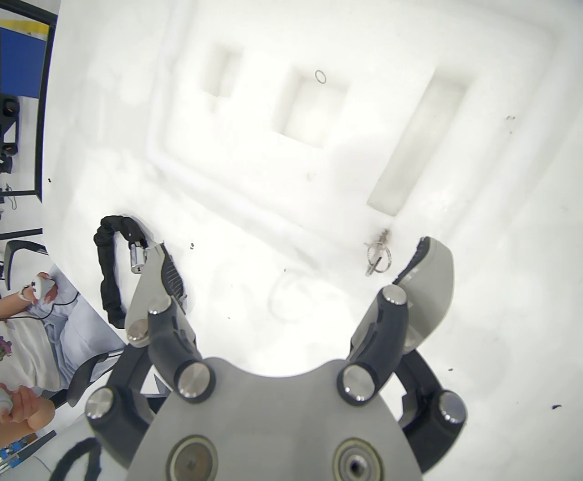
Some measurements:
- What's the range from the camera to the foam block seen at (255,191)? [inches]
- 7.5 inches
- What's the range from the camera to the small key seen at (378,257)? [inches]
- 6.1 inches
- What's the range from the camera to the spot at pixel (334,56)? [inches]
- 5.8 inches
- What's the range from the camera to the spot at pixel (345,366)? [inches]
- 2.4 inches
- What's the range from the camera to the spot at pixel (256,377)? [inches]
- 2.4 inches
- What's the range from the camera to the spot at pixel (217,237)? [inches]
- 10.5 inches
